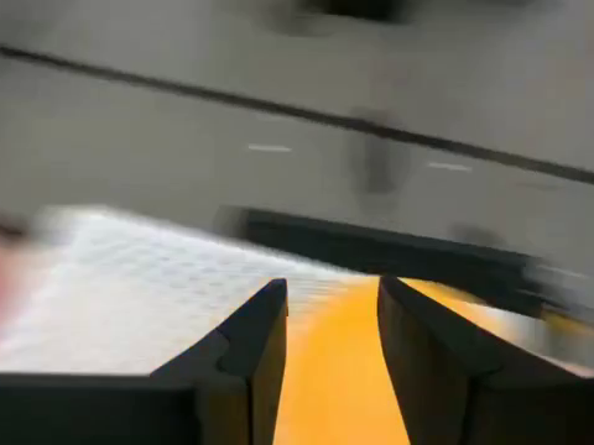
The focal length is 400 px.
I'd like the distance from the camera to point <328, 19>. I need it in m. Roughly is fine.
I'd say 2.12 m.
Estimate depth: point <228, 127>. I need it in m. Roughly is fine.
Point <228, 127> sits about 1.67 m away.
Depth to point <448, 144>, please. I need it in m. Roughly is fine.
The depth is 1.69 m.
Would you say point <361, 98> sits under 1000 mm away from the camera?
No
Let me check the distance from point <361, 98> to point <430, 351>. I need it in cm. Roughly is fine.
I'd say 184 cm.
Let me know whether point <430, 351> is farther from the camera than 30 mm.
Yes
